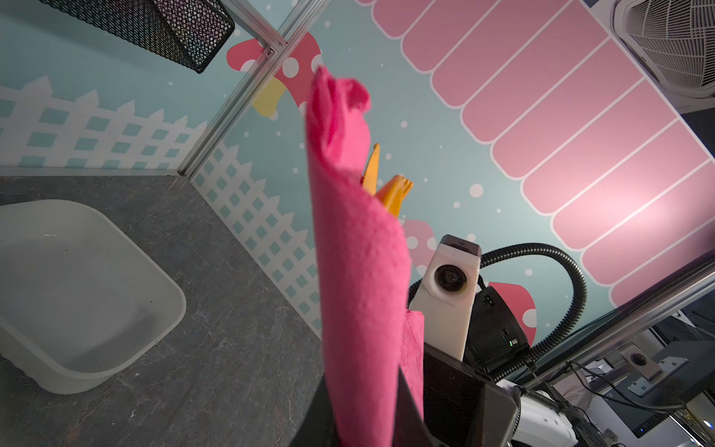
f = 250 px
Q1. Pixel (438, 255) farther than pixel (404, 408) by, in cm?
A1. 11.4 cm

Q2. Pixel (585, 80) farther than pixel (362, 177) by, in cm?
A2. 46.6 cm

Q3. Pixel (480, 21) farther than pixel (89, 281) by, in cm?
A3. 17.2 cm

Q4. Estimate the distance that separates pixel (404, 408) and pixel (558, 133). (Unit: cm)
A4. 68.6 cm

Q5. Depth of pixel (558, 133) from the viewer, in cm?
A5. 55.5 cm

